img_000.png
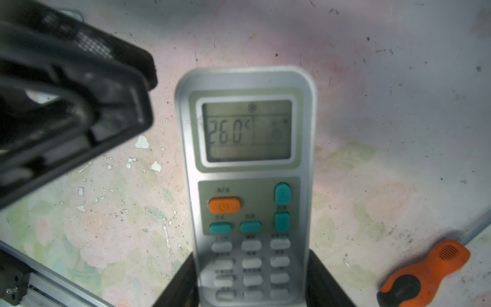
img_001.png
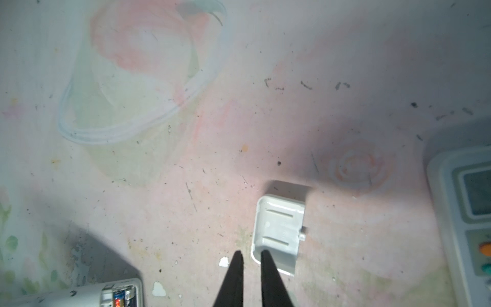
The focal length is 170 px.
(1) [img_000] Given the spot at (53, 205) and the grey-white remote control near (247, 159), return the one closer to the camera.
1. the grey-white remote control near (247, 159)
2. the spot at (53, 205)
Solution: 1. the grey-white remote control near (247, 159)
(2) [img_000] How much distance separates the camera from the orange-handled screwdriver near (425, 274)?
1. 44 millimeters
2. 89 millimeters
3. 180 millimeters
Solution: 3. 180 millimeters
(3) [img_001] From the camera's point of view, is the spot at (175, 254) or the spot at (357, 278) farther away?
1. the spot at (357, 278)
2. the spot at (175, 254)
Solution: 2. the spot at (175, 254)
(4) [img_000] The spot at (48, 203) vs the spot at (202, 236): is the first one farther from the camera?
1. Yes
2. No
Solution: 1. Yes
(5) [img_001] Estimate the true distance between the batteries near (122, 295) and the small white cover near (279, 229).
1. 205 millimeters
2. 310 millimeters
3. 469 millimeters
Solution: 1. 205 millimeters
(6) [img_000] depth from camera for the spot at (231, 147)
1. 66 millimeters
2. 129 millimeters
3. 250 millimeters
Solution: 1. 66 millimeters
